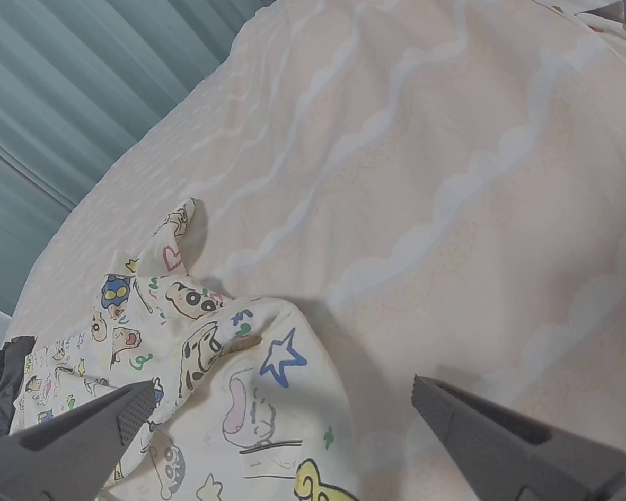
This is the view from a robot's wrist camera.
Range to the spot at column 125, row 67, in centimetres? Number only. 97.3
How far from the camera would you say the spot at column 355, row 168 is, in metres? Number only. 0.164
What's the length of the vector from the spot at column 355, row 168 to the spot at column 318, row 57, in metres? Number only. 0.123
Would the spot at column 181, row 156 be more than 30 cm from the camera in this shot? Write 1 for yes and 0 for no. 1
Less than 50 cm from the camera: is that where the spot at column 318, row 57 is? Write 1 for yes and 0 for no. 1
